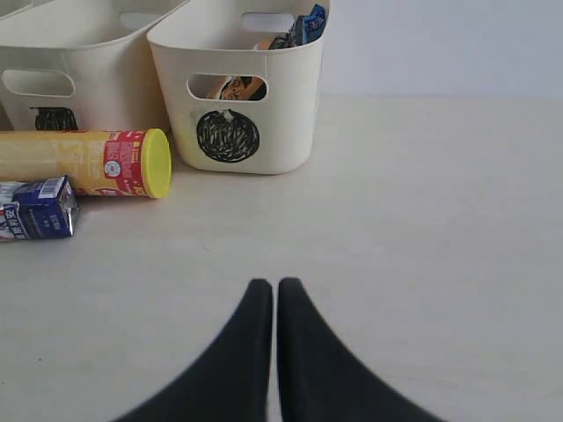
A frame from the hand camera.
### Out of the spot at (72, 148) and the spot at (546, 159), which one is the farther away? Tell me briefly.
I'd go with the spot at (546, 159).

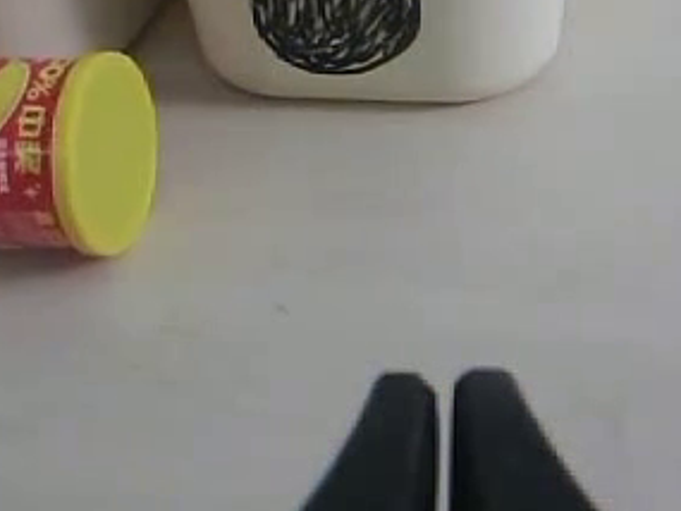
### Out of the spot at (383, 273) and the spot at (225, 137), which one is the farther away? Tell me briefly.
I'd go with the spot at (225, 137).

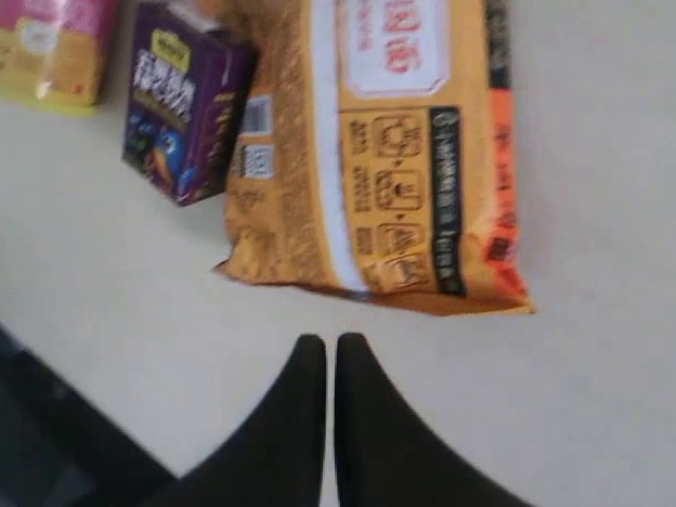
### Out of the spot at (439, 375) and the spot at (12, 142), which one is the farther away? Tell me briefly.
I'd go with the spot at (12, 142).

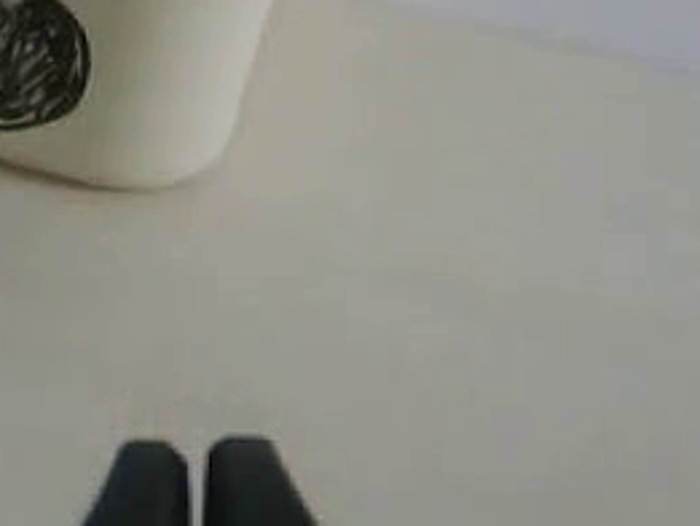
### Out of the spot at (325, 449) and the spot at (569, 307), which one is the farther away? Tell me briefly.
I'd go with the spot at (569, 307).

